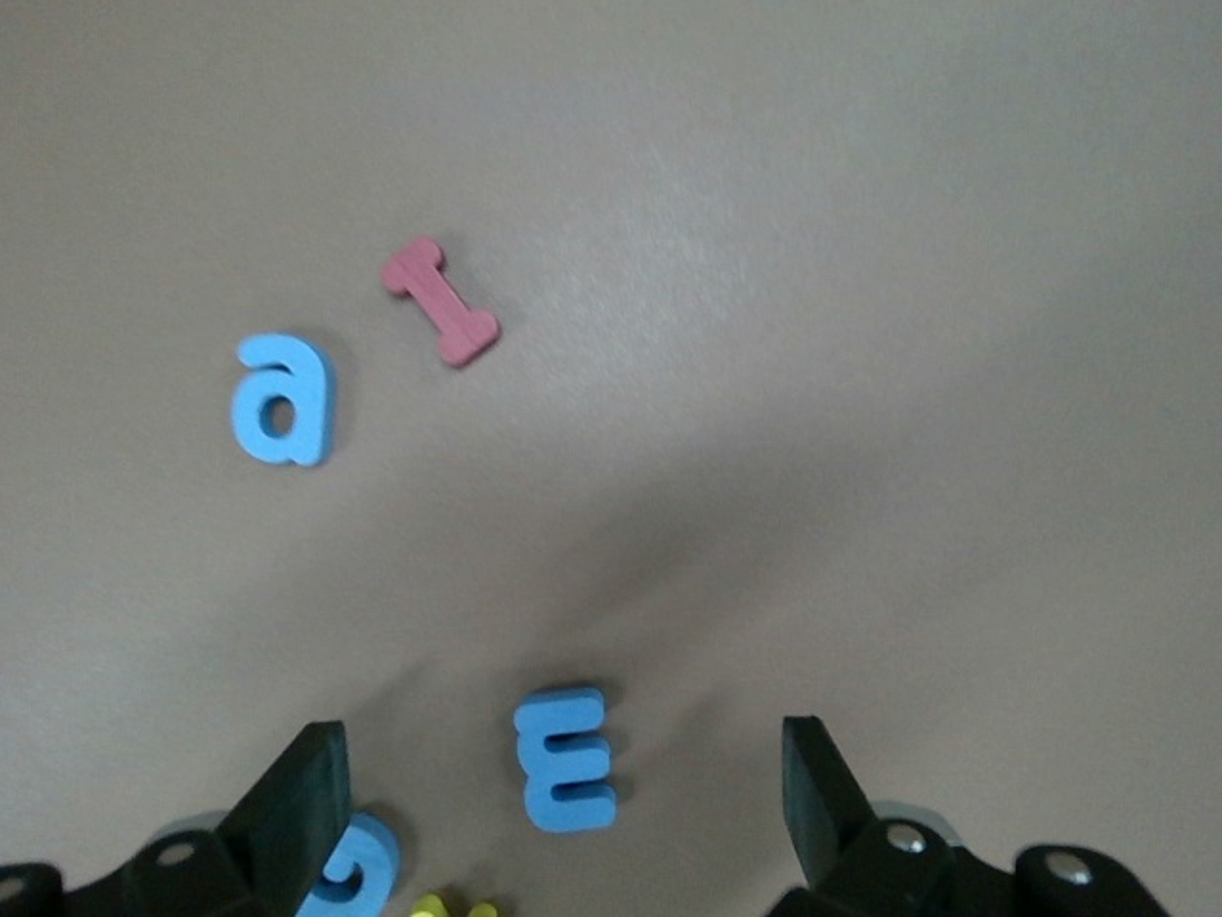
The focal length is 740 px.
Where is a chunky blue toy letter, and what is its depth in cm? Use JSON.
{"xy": [291, 367], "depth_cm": 18.8}
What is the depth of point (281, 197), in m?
0.19
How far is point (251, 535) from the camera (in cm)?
19.6
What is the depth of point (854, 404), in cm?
19.8
